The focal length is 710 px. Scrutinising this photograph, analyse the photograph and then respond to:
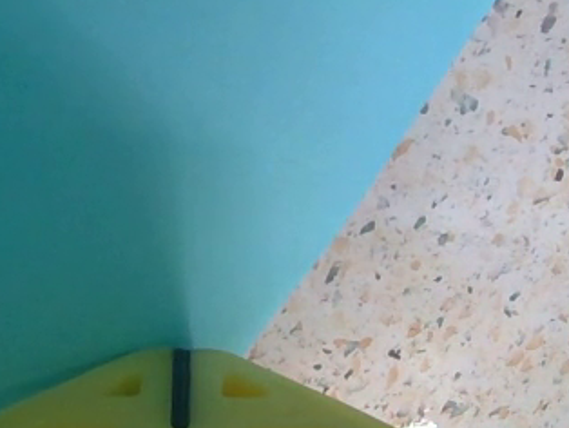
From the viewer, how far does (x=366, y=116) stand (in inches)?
3.87

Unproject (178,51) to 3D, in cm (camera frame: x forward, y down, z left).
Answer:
(7.9, -1.9, 1.2)

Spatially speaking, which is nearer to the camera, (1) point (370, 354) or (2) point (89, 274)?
(2) point (89, 274)

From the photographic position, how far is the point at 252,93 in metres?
0.087

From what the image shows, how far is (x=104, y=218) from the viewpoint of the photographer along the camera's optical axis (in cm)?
8.2

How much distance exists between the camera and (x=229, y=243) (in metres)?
0.093

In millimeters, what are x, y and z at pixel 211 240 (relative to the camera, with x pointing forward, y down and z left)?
(92, 3, 10)

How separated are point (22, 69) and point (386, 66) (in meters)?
0.049

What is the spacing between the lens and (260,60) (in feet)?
0.281

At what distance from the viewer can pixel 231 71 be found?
0.276 ft

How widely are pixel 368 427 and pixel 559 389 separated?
8.8cm

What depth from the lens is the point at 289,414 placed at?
0.249 feet

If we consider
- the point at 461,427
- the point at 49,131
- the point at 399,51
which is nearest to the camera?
the point at 49,131

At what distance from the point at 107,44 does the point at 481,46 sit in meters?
0.057

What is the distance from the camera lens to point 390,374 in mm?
121

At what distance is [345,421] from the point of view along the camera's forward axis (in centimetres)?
7.5

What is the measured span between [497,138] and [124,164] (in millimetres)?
61

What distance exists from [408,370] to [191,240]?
0.166ft

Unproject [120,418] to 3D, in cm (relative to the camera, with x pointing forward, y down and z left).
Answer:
(7.3, 2.1, 1.7)

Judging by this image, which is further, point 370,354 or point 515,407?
point 515,407

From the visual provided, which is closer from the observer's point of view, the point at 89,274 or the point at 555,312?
the point at 89,274

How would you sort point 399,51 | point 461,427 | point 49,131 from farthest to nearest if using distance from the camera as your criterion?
point 461,427, point 399,51, point 49,131

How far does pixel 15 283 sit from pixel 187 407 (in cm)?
2.4
